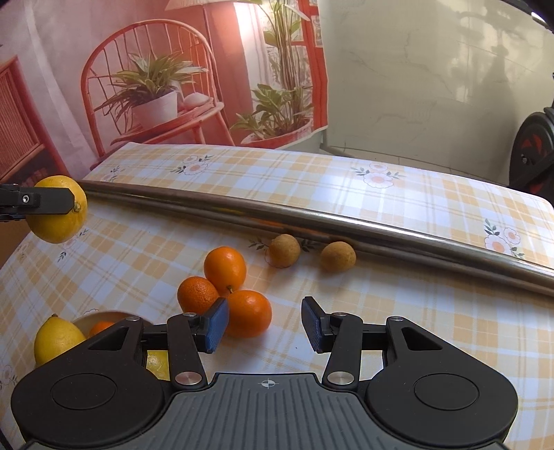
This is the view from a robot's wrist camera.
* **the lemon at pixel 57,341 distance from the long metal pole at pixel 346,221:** 26 cm
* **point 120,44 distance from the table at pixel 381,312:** 80 cm
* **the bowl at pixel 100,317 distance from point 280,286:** 16 cm
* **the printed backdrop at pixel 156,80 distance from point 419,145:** 119 cm
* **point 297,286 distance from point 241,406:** 17 cm
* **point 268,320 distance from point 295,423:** 13 cm
